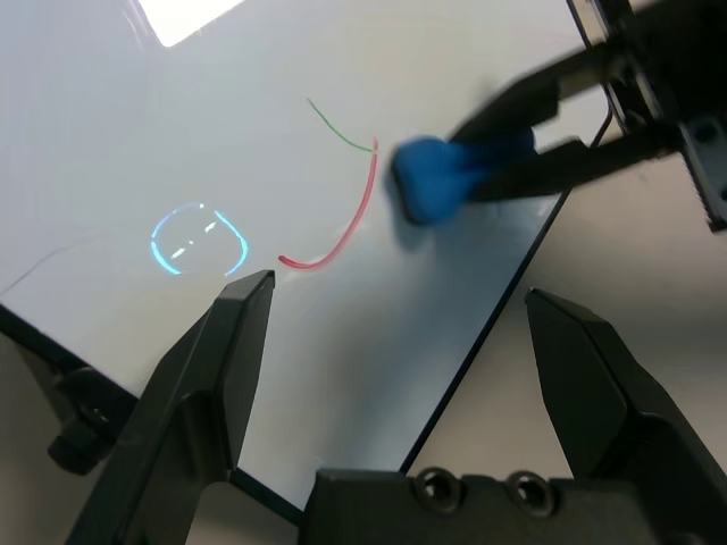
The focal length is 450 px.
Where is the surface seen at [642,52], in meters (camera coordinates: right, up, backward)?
(0.094, 0.075, -0.150)

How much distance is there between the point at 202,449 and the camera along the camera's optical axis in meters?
0.081

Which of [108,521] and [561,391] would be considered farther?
[561,391]

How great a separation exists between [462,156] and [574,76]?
0.169 feet

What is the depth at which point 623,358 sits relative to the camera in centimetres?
8.8

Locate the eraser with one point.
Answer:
(433, 181)

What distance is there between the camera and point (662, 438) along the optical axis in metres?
0.076

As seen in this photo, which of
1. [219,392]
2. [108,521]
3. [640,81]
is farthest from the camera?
[640,81]

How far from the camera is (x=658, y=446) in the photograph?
3.03 inches

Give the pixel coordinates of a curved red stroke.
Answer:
[367, 194]

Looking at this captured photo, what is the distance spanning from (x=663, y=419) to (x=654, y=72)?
4.96 inches

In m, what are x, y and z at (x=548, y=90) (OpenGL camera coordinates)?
(0.071, 0.072, -0.173)

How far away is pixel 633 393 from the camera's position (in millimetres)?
80

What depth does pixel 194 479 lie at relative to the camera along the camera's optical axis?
8.1 cm

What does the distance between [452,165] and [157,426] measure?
0.163 meters

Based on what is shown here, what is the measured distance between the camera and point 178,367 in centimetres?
8.1

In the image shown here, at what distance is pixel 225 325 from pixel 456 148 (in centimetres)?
14.3

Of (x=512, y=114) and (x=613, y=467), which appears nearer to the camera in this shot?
(x=613, y=467)

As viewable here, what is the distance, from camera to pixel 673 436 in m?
0.074
